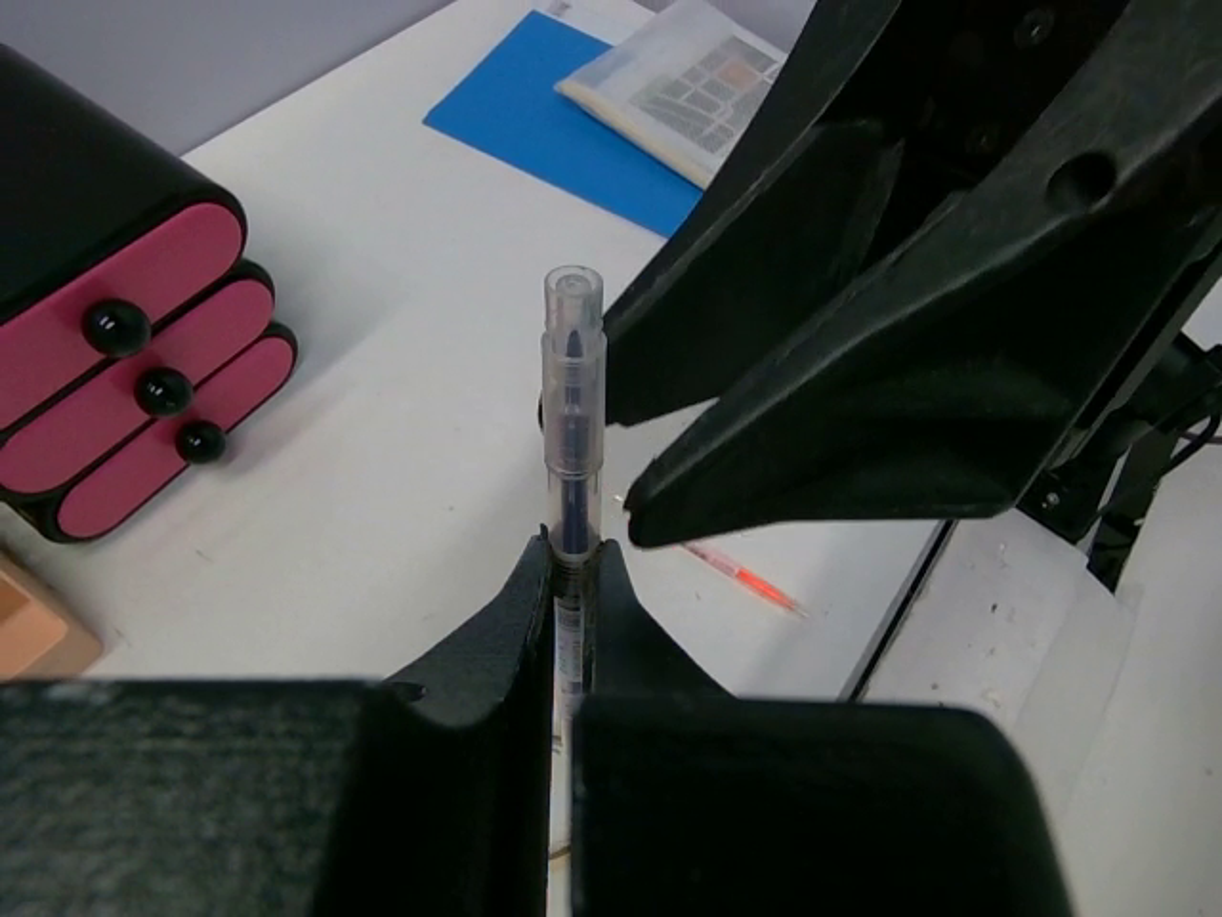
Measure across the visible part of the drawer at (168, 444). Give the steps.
Real size ≈ 18.8 cm
Endpoints: (49, 535), (294, 350)
Apparent size = √((294 − 49)² + (535 − 350)²) = 307 px
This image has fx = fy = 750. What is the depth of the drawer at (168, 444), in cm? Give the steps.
Distance = focal length × real size ÷ apparent size = 750 × 18.8 ÷ 307 = 45.9 cm
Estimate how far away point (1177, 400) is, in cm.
48.4
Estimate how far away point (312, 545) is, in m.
0.495
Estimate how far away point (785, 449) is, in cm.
12.1
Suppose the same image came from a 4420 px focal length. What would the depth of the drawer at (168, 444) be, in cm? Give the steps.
Distance = focal length × real size ÷ apparent size = 4420 × 18.8 ÷ 307 = 270.7 cm
